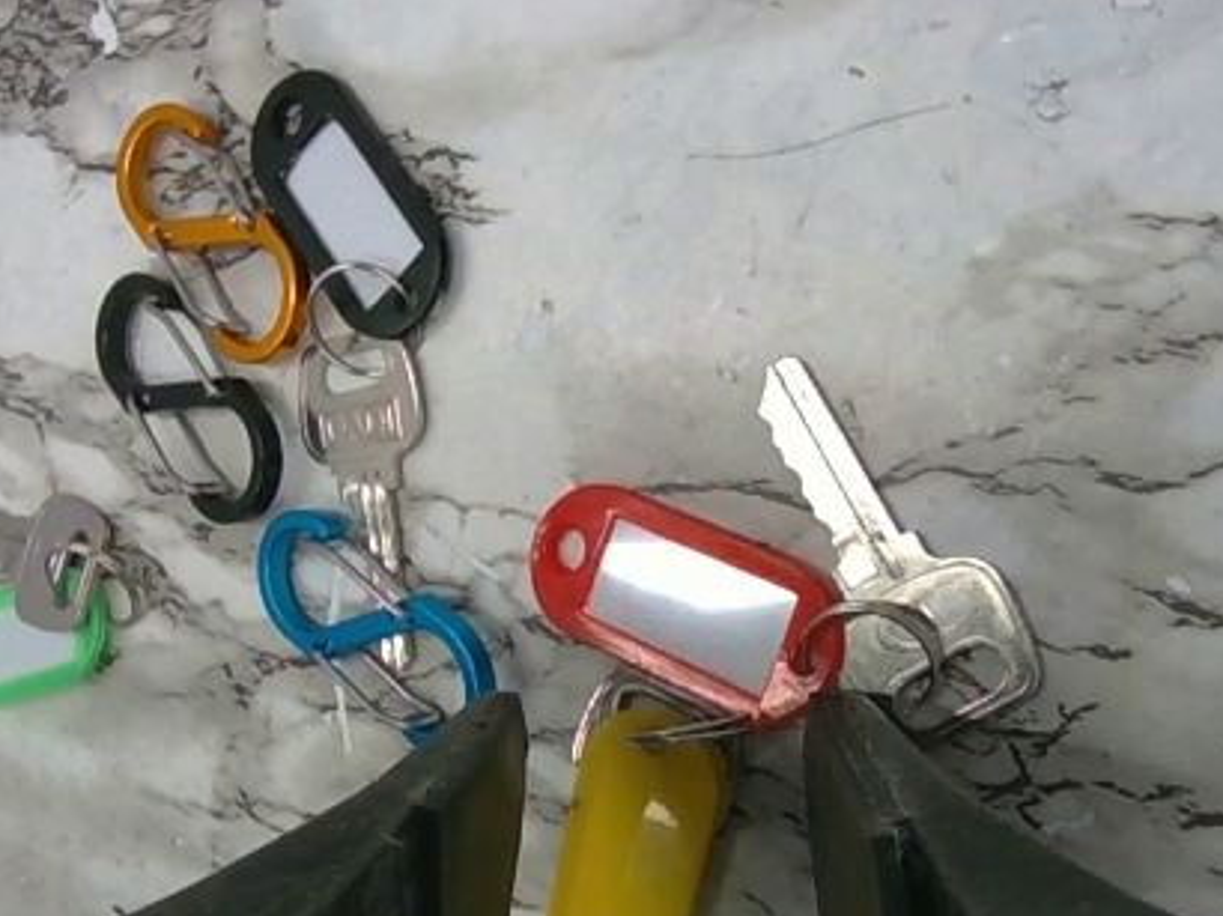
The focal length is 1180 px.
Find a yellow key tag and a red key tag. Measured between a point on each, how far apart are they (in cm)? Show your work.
Yellow key tag: at (648, 804), depth ≈ 15.8 cm
Red key tag: at (684, 598), depth ≈ 15.5 cm
Offset in the image plane ≈ 2.8 cm
Depth offset = 15.8 - 15.5 = 0.3 cm
Straight-line distance = √(offset in the image plane² + depth offset²) = √(2.8² + 0.3²) = 2.8 cm
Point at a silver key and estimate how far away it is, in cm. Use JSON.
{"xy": [973, 610], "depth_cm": 14.5}
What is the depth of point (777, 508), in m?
0.15
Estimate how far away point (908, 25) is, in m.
0.14
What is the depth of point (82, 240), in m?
0.21
